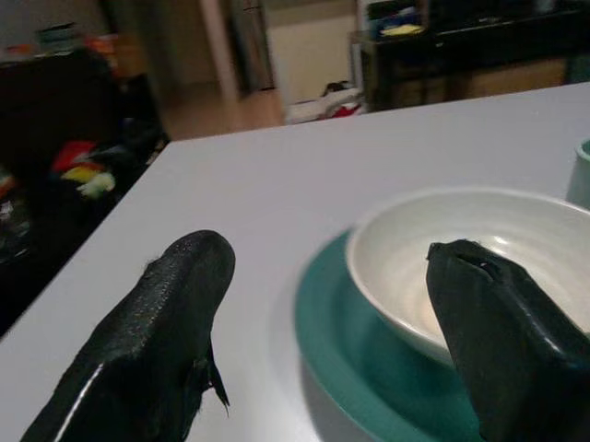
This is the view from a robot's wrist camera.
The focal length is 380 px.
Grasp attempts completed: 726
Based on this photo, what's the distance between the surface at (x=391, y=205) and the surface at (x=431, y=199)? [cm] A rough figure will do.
Approximately 3 cm
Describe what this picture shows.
Two dark gripper fingers reach over a white table toward a white bowl sitting on a teal plate, with a blurry, cluttered room behind.
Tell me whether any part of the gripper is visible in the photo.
Yes, it is.
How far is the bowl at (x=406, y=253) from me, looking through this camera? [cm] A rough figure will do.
Approximately 25 cm
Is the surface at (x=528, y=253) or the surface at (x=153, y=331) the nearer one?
The surface at (x=153, y=331)
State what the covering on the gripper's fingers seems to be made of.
Black tape or plastic
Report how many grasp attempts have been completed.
726 grasp attempts have been completed.
